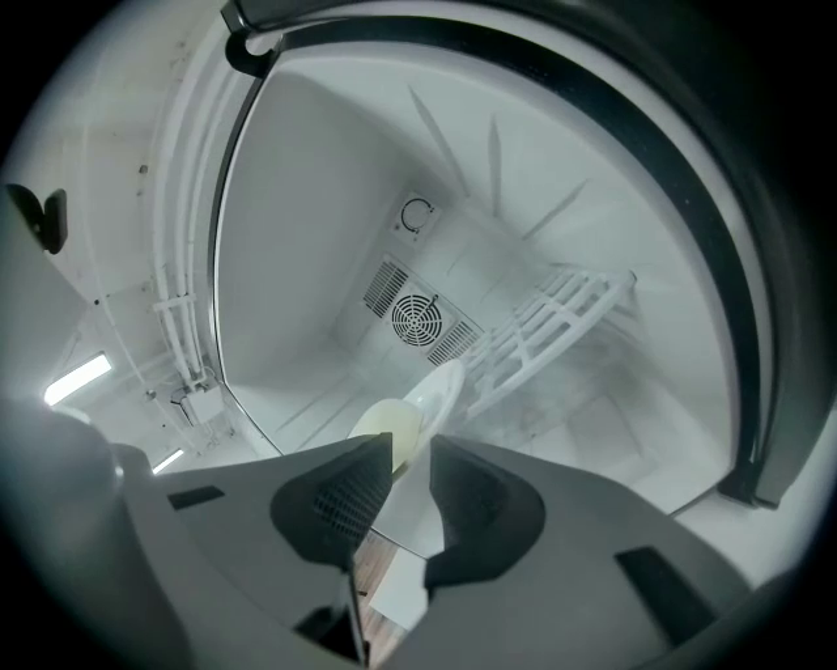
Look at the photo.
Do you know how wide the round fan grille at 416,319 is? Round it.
Roughly 8 cm.
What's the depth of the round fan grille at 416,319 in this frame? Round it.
Roughly 29 cm.
